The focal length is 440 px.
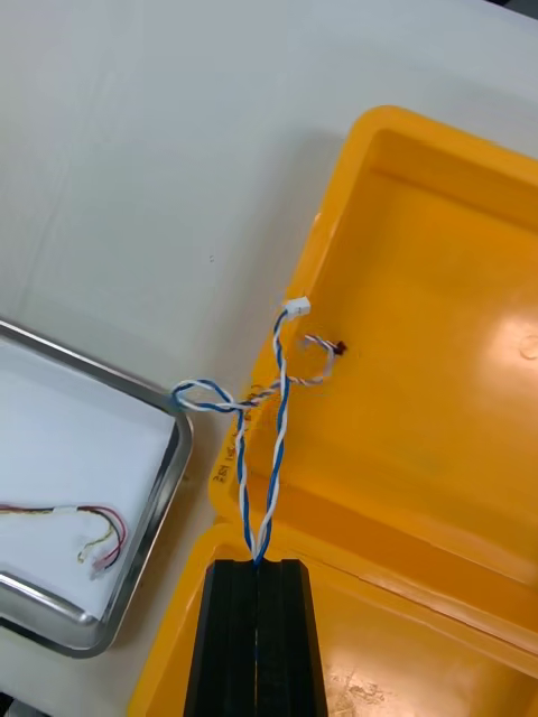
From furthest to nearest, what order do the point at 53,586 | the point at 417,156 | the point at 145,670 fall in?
the point at 53,586, the point at 145,670, the point at 417,156

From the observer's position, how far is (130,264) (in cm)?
37.8

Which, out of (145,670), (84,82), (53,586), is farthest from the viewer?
(53,586)

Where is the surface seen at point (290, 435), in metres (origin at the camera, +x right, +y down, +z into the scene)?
(0.027, 0.066, 0.379)

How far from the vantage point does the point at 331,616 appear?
390 mm

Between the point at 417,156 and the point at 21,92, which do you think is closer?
the point at 417,156

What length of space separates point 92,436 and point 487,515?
34.8cm

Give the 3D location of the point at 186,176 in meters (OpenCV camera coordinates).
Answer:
(-0.061, -0.151, 0.366)

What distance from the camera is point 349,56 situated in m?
0.345

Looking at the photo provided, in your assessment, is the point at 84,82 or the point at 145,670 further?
the point at 84,82

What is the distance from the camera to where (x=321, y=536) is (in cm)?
32.4

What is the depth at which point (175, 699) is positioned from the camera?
0.413 meters

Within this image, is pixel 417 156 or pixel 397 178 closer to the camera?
pixel 417 156

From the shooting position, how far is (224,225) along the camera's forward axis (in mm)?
367

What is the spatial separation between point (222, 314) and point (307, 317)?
72 mm

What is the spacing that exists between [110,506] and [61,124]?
33.6 cm

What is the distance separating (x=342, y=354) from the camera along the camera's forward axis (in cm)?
36.9

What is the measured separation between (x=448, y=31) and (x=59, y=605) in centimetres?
59.0

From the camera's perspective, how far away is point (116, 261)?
1.245ft

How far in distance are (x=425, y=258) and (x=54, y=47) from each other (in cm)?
35.4

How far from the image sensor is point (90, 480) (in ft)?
1.307

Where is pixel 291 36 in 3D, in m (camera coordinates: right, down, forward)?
(0.026, -0.256, 0.347)

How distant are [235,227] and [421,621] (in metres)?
0.332
